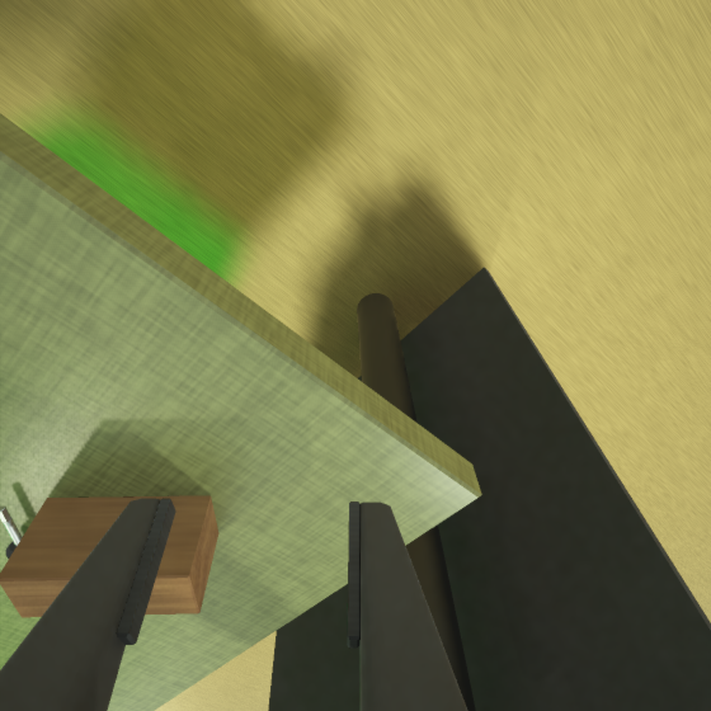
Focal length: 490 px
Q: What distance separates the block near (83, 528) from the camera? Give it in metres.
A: 0.274 metres
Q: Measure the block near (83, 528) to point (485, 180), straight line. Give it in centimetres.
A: 99.2 centimetres
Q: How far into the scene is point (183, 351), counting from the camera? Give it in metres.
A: 0.240 metres
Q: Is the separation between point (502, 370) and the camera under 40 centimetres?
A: no
